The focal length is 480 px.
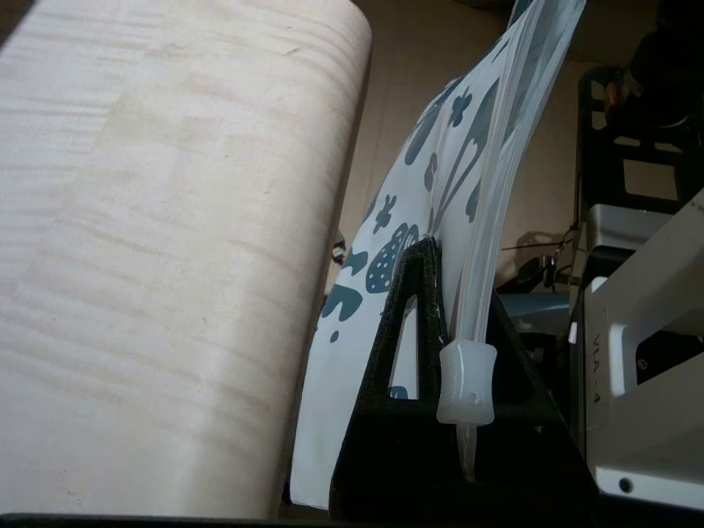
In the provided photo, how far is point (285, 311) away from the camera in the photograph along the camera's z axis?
24.7cm

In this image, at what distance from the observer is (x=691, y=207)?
28.6 cm

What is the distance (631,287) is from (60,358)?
1.232 feet

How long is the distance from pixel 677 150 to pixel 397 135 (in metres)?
0.829

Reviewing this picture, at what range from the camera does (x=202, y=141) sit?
281mm

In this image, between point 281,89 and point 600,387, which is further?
point 600,387

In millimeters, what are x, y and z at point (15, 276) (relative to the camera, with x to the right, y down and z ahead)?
(-159, 6, 241)

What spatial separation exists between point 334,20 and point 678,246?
279 millimetres

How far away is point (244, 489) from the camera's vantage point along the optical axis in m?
0.208

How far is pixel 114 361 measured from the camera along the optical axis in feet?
0.730

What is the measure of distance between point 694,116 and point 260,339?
1.835 feet

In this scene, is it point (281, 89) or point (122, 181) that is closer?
point (122, 181)

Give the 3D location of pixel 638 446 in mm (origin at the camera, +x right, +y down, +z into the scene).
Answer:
(198, 126, 309)

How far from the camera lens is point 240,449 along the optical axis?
0.212m

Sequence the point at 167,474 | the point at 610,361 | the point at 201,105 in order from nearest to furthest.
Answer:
the point at 167,474 → the point at 201,105 → the point at 610,361

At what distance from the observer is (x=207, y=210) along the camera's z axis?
26.0 centimetres

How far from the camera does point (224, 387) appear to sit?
0.721ft
